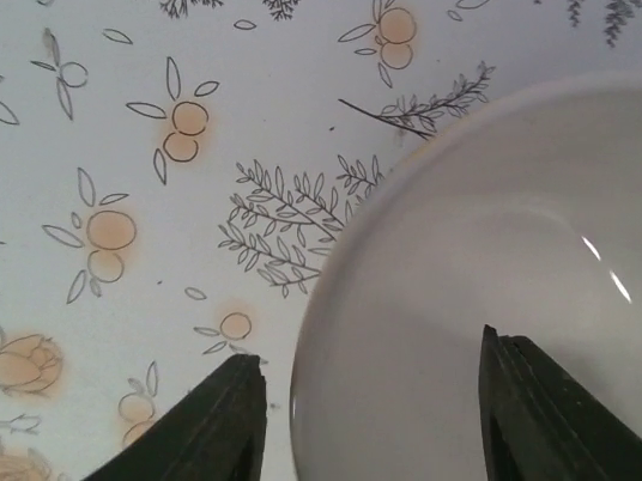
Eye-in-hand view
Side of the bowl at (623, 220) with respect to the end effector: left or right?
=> right
